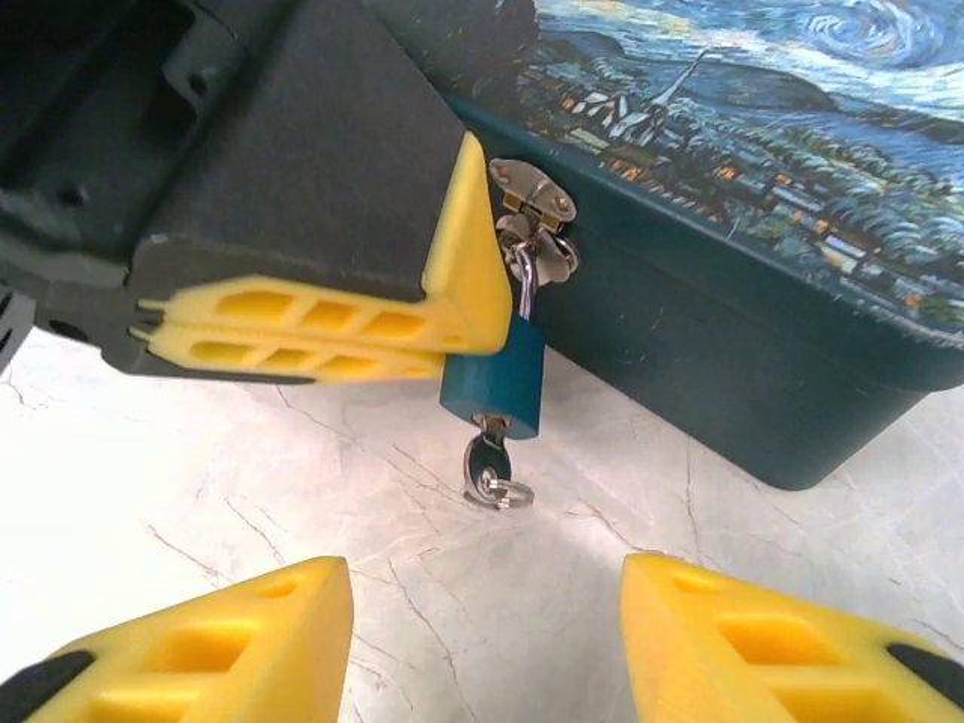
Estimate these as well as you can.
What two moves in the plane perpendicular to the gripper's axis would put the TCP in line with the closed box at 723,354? Right: 0.053 m, up: 0.017 m
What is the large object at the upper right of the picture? A dark green box with a painted lid
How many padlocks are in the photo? One
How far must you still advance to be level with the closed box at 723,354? 0.050 m
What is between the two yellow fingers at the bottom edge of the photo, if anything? Nothing; they are open and empty
